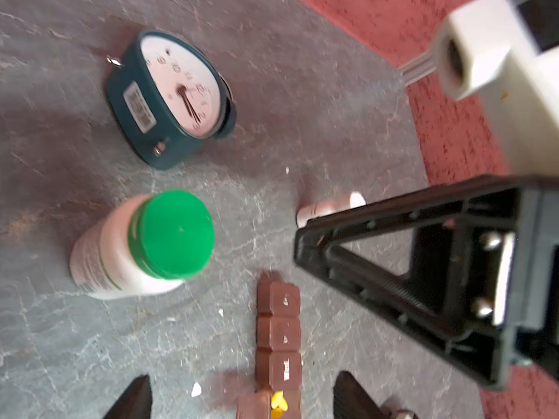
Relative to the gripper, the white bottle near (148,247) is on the left.
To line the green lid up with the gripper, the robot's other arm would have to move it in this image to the right.
